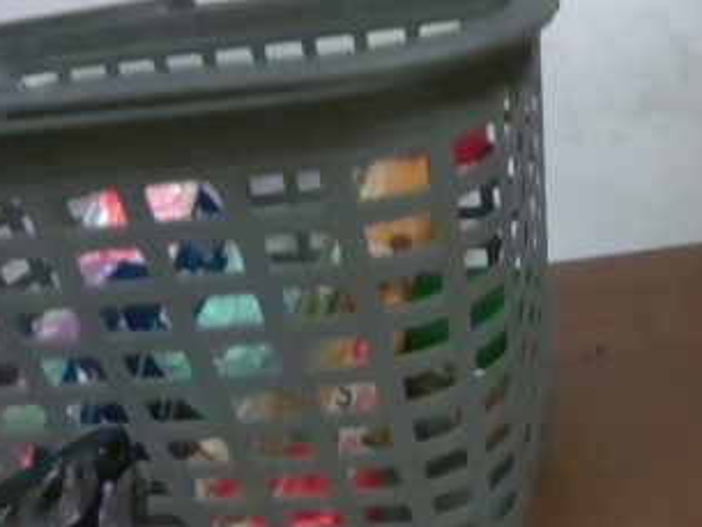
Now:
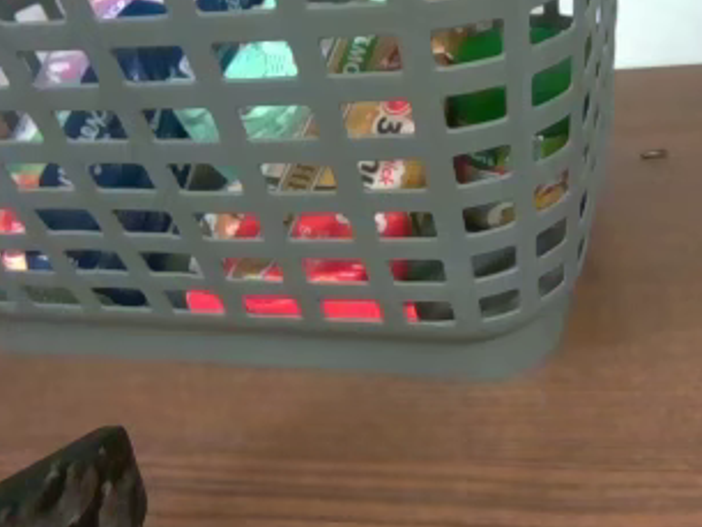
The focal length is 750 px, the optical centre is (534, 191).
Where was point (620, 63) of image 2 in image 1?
[555, 258]
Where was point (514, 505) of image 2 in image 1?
out of view
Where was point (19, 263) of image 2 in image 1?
out of view
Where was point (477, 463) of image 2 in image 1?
out of view
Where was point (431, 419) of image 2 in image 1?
out of view
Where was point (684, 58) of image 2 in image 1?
[613, 249]
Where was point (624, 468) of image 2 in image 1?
out of view
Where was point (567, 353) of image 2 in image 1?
out of view
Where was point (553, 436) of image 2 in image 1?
out of view
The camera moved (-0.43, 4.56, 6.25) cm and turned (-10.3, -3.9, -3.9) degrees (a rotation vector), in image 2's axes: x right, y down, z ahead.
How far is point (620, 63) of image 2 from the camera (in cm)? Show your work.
Same point in image 1: (555, 258)
Lens distortion: small
With the camera's turn undone = (555, 258) rotated by (10.3, 3.9, 3.9) degrees = (606, 126)
Shift in y = 126 - 63 = 63 px
Pixels from centre = 126 - 191 = -65 px
Depth = (focal length * move down - pixels from centre * move ahead) / shift = (750 * 4.56 - (-65) * 6.25) / 63 = (3420 - (-406.25)) / 63 = 3826.25 / 63 = 60.7 cm
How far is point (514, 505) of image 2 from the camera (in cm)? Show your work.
Same point in image 1: out of view, so can't triangulate
Depth ≈ 28.4 cm
